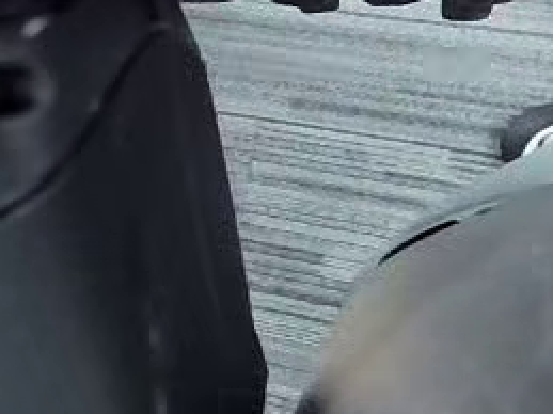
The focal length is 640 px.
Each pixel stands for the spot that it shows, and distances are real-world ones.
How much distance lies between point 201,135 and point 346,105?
586mm

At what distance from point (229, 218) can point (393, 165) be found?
57.1cm

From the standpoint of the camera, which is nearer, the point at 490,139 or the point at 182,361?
the point at 182,361

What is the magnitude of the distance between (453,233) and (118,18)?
0.06 m

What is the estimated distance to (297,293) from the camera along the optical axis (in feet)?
2.18

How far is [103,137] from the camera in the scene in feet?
0.17

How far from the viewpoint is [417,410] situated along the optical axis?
0.216 ft

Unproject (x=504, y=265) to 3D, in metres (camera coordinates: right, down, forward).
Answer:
(0.028, 0.007, 0.079)

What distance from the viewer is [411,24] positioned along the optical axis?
612mm

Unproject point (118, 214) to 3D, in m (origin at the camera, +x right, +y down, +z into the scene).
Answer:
(-0.013, 0.001, 0.052)

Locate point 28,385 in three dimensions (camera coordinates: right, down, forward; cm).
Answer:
(-1.8, 1.3, 5.1)

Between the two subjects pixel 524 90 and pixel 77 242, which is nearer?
pixel 77 242

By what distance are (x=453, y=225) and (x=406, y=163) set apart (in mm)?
534

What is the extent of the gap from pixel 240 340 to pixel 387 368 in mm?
16

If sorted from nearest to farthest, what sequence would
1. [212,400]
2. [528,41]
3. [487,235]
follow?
[212,400]
[487,235]
[528,41]

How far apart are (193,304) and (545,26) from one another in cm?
60.3

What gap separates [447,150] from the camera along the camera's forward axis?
2.010 feet

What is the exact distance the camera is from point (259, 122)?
663 mm

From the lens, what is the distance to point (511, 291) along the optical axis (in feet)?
0.24

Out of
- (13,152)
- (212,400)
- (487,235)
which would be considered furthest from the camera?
(487,235)

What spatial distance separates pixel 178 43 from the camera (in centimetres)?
6.0

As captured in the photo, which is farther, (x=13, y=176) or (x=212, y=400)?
(x=212, y=400)

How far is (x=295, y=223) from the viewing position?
26.00 inches
